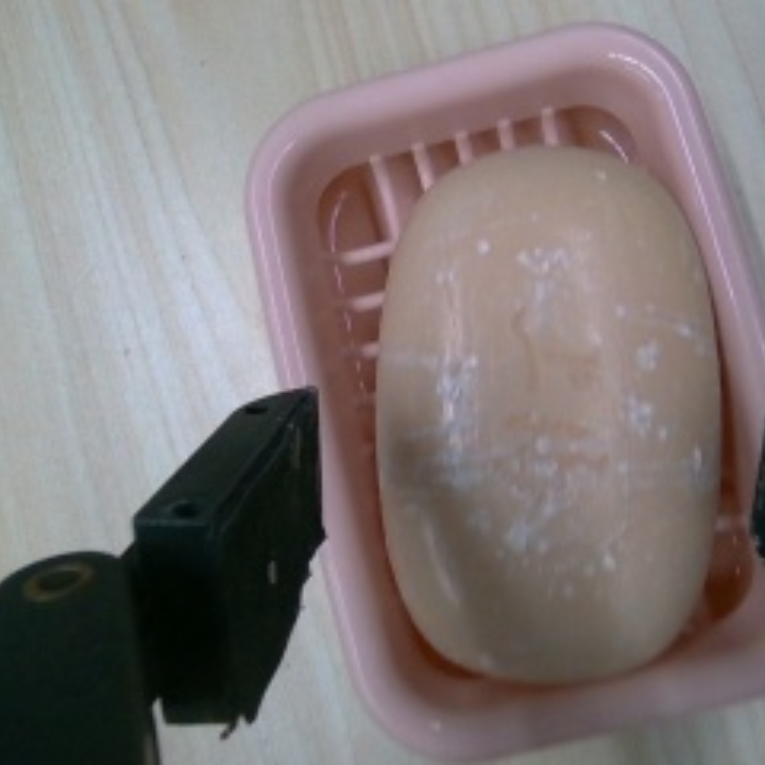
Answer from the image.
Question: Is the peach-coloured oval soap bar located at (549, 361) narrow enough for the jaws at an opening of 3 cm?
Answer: No.

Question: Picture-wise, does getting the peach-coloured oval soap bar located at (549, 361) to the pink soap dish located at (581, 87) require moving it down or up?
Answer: up

